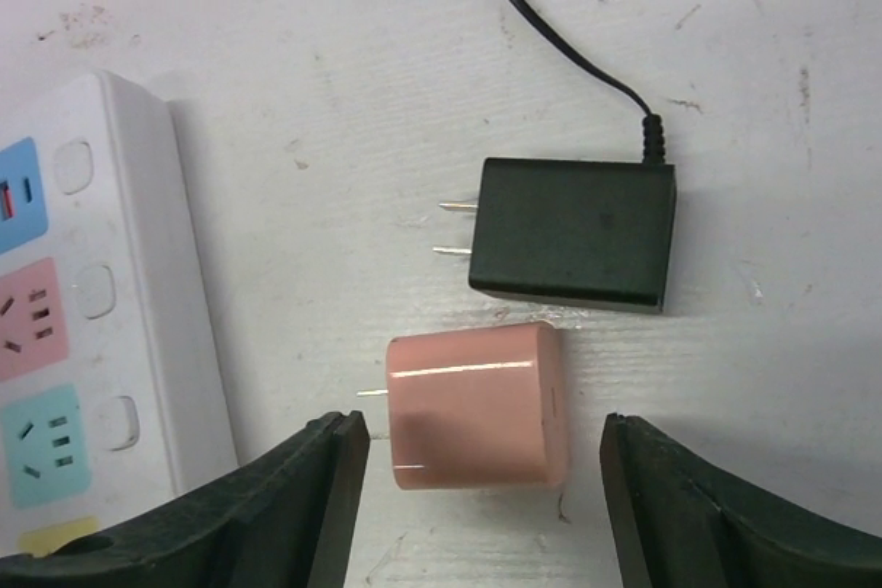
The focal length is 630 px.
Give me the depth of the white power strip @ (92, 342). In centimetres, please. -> ~19.4 cm
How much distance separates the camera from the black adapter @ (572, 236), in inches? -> ~6.1 in
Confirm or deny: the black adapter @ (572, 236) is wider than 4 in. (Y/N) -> N
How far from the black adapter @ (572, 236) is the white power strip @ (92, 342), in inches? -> ~5.9 in
